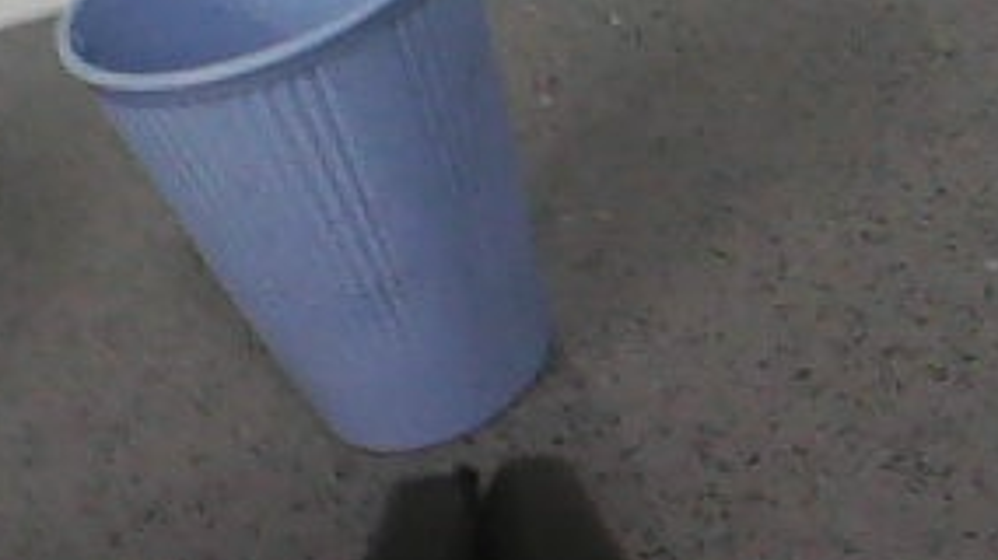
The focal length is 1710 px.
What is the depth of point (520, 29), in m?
0.494
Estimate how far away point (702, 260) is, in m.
0.381
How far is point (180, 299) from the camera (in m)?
0.436
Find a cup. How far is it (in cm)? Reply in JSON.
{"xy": [288, 57], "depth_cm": 29.1}
